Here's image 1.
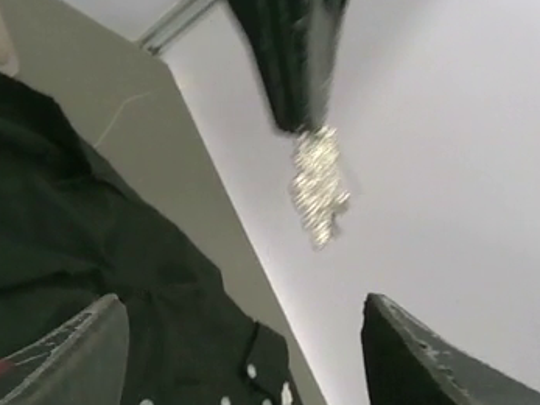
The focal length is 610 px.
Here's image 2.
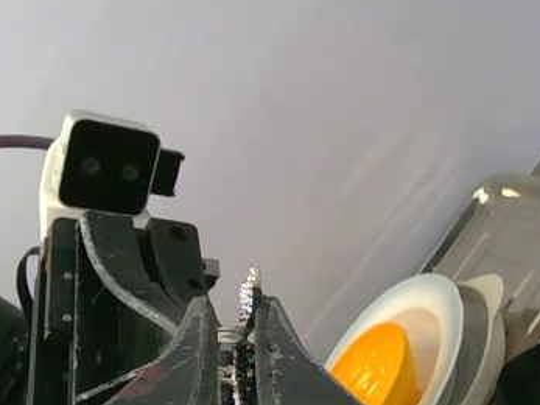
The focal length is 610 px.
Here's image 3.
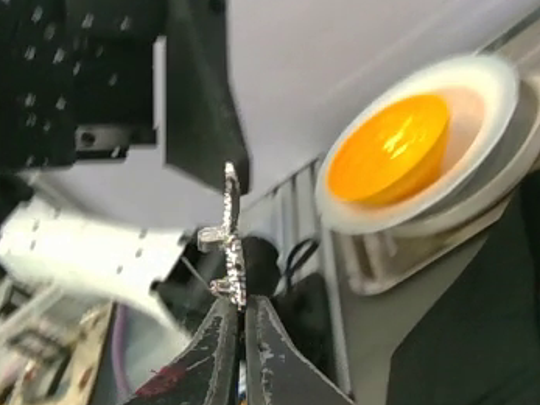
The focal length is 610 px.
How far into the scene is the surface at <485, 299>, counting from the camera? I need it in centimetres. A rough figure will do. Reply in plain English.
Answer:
The depth of the surface at <485, 299> is 43 centimetres.
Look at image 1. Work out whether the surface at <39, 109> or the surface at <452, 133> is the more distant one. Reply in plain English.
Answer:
Out of the surface at <39, 109> and the surface at <452, 133>, the one further from the camera is the surface at <452, 133>.
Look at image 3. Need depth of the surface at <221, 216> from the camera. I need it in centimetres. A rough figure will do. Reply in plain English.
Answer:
The camera's distance to the surface at <221, 216> comes out to 85 centimetres.
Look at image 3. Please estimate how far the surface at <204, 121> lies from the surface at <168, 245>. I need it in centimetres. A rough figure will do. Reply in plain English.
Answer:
Measured in 3D, the distance from the surface at <204, 121> to the surface at <168, 245> is 28 centimetres.
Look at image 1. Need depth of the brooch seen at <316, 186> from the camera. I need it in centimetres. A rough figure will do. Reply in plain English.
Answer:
The brooch seen at <316, 186> is at a depth of 19 centimetres.
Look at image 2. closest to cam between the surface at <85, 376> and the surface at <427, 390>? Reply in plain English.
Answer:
Looking at the surface at <85, 376> and the surface at <427, 390>, what sits nearer the lens is the surface at <85, 376>.
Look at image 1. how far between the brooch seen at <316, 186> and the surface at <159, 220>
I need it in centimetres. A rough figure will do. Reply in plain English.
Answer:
The Euclidean distance from the brooch seen at <316, 186> to the surface at <159, 220> measures 39 centimetres.
